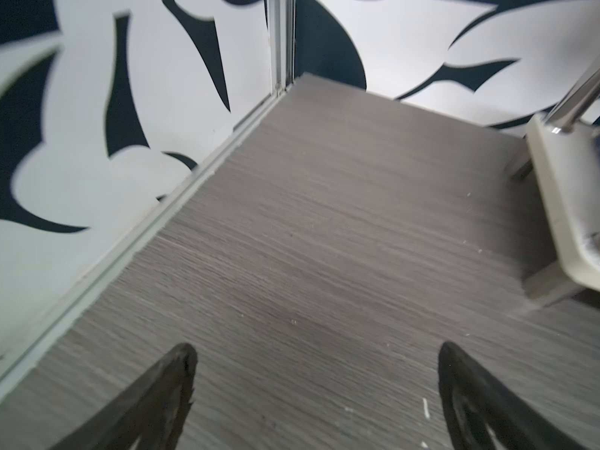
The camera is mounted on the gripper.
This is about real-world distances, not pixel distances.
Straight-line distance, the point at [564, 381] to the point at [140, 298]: 0.319 metres.
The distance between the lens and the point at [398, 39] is 0.369 metres.
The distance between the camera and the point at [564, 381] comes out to 0.177 metres.
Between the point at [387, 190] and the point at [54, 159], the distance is 0.304 metres.
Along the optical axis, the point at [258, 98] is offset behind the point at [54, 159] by 0.240 metres.
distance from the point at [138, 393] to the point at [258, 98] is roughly 0.450 metres
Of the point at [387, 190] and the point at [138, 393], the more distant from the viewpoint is the point at [387, 190].
